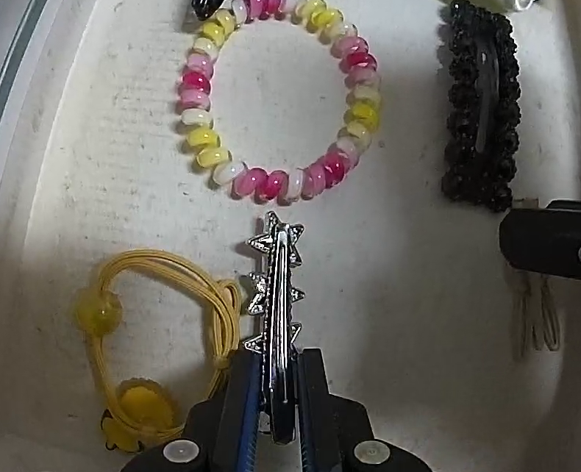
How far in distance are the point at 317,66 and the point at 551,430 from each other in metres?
0.153

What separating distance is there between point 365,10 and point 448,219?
80 mm

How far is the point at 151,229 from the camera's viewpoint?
0.425 ft

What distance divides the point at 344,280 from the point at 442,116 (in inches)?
2.58

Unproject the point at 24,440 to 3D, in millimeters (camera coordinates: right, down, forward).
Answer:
(-83, 64, 114)

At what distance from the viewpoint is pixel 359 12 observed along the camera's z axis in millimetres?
147

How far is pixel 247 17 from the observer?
0.140 m

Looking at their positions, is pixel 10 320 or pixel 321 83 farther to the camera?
pixel 321 83

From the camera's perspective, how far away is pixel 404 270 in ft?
0.444

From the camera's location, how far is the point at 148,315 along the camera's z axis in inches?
4.94

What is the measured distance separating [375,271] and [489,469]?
82mm

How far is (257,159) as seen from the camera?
0.135 metres

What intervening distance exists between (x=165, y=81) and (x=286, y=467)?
0.126 metres

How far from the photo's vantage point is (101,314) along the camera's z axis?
12.0cm

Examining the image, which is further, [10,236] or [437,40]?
[437,40]

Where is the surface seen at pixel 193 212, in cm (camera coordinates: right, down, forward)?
(-2.9, -0.7, 13.1)

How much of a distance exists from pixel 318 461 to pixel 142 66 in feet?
0.417

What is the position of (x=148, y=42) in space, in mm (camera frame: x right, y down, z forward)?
(-48, -66, 139)

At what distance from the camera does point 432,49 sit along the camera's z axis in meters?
0.148

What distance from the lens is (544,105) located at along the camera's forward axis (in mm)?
153

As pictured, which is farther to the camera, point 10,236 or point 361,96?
point 361,96
